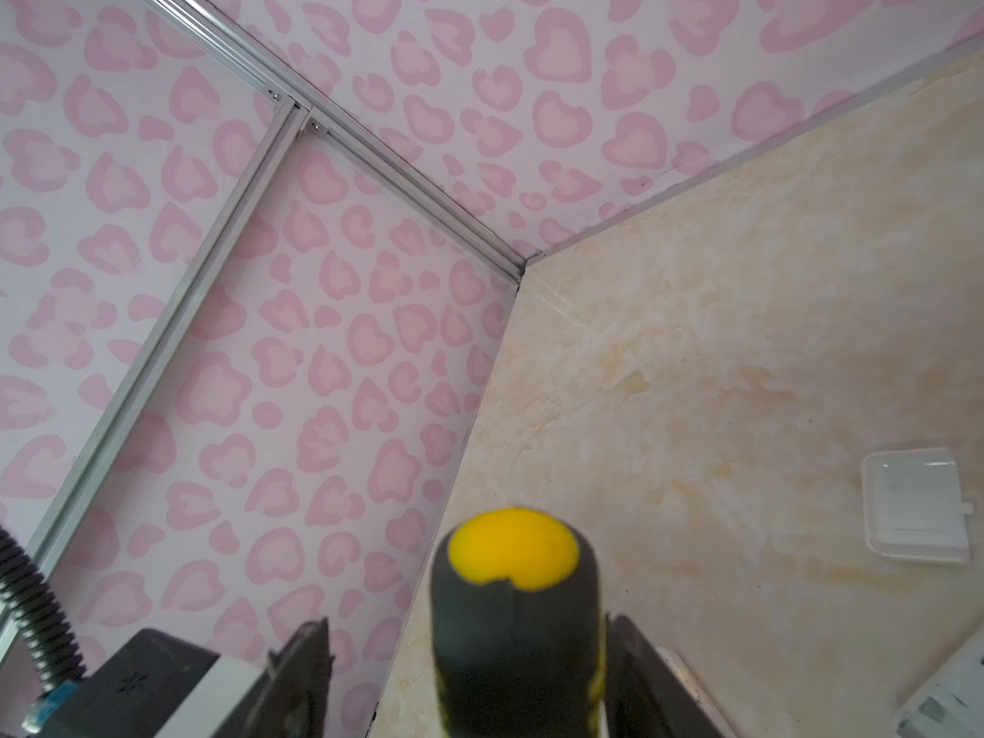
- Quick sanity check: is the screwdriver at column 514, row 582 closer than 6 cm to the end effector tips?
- yep
